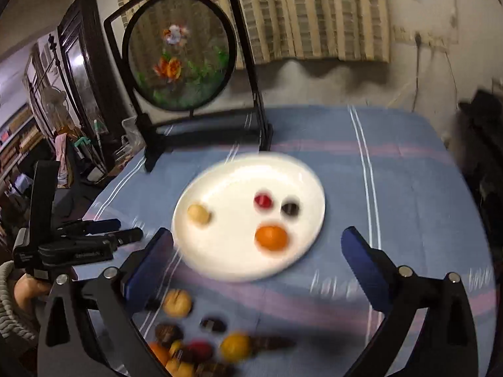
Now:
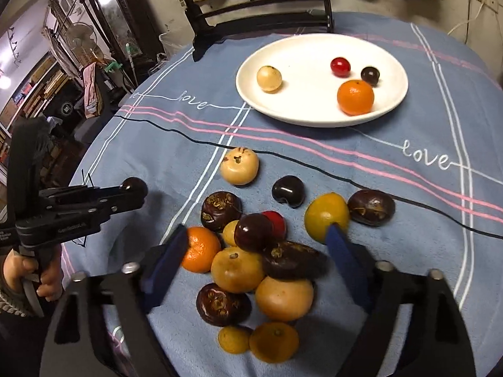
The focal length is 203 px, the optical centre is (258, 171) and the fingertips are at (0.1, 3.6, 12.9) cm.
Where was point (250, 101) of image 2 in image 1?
[182, 248]
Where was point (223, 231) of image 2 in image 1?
[170, 348]
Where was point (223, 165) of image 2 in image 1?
[164, 304]
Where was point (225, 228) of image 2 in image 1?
[172, 344]
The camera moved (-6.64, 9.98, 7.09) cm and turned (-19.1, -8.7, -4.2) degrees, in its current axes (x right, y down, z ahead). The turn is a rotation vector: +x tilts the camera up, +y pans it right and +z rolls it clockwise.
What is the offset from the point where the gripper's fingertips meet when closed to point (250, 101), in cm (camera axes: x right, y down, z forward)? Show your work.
In image 1: (182, 248)
Lens distortion: too large to triangulate
Depth: about 24.1 cm
Right of the camera: about -1.0 cm
Down from the camera: about -8.7 cm
From the fingertips = (right, down, depth) - fingertips = (-1.0, -8.7, 24.1) - (0.1, 3.6, 12.9) = (-1.1, -12.3, 11.2) cm
If I closed now, would that point be between the fingertips? no
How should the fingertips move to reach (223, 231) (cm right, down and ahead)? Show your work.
In image 1: (170, 348)
Lens distortion: too large to triangulate
Depth: about 18.0 cm
Right of the camera: about -3.3 cm
Down from the camera: about 5.5 cm
From the fingertips = (right, down, depth) - fingertips = (-3.3, 5.5, 18.0) - (0.1, 3.6, 12.9) = (-3.4, 1.9, 5.1) cm
If I closed now, would that point be between the fingertips? no
